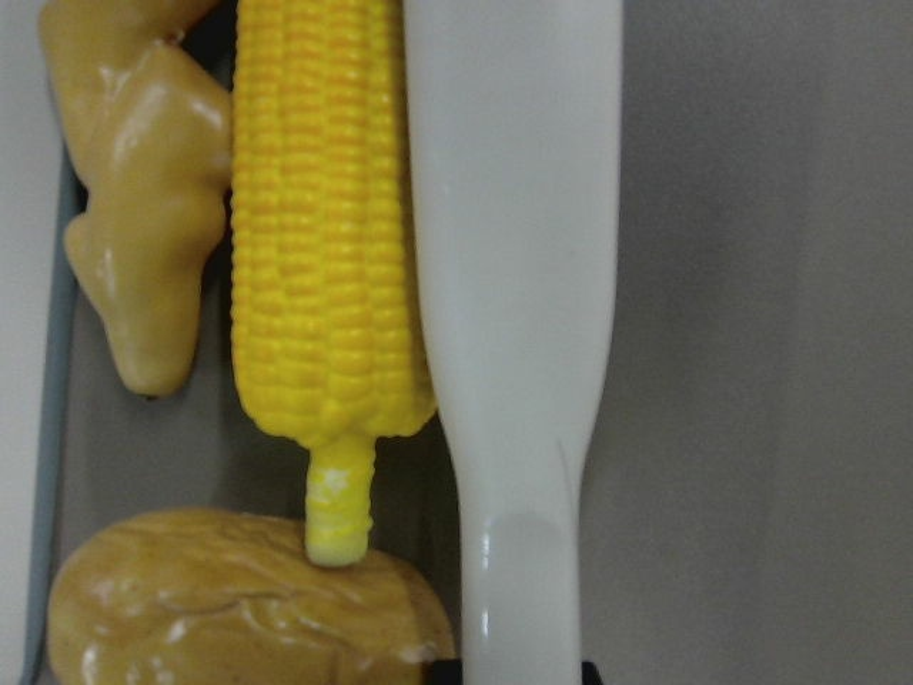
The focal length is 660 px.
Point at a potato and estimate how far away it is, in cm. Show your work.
Position in the image: (179, 595)
Edge pixels: (52, 597), (435, 597)
Size in pixels = 435 - 52 = 383 px
True size ≈ 8.4 cm
Depth = focal length * true size / size in pixels = 660 * 8.4 / 383 = 14.5 cm
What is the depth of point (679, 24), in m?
0.170
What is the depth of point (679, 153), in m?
0.173
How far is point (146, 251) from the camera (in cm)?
15.5
